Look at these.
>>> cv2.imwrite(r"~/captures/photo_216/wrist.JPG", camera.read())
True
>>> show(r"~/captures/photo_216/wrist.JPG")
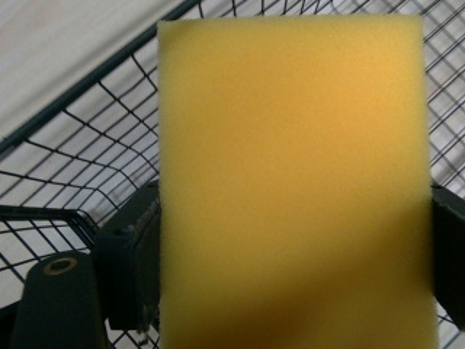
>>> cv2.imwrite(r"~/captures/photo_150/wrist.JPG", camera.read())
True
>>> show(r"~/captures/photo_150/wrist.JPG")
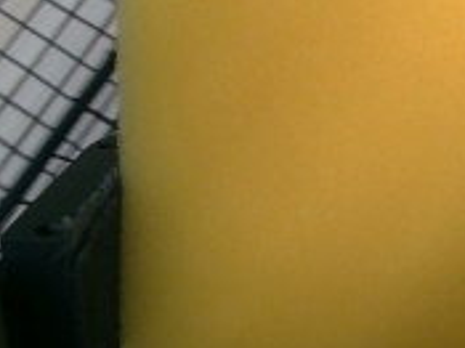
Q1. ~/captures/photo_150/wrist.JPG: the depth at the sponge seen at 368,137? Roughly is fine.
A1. Roughly 0.07 metres.

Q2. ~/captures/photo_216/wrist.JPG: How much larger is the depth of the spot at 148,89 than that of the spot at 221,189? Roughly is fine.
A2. Roughly 0.09 metres.

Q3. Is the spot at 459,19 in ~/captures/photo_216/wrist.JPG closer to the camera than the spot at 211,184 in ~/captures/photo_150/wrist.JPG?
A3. No.

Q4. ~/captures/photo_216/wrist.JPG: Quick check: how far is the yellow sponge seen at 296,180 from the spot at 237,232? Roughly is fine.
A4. Roughly 0.02 metres.

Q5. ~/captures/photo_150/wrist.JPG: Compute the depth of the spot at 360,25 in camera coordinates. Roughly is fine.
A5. Roughly 0.07 metres.

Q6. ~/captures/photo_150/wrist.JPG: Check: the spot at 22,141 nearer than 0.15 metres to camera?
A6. No.

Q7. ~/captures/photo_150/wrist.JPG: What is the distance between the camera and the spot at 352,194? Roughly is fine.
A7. Roughly 0.07 metres.

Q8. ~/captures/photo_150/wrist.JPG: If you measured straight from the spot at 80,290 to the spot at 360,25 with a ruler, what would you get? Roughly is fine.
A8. Roughly 0.05 metres.

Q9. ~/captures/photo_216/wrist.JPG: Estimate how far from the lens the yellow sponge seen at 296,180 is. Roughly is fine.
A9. Roughly 0.07 metres.

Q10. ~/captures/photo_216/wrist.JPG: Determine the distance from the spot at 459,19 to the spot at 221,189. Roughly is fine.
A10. Roughly 0.18 metres.

